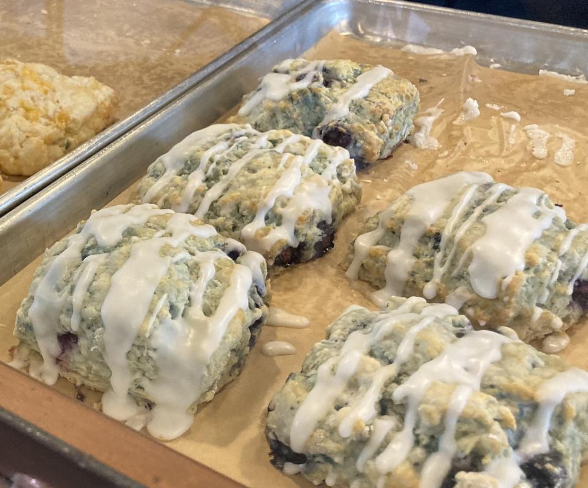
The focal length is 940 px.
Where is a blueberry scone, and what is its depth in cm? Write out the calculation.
Location: (144, 313)
Edge pixels: (16, 320), (266, 305)
Span in pixels = √((266 - 16)² + (320 - 305)²) = 250 px
Actual span ≈ 9.3 cm
Distance from the camera = focal length × actual span / span in pixels = 940 × 9.3 / 250 = 35.0 cm
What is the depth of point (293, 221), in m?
0.40
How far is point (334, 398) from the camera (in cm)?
31.9
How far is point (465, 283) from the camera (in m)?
0.38
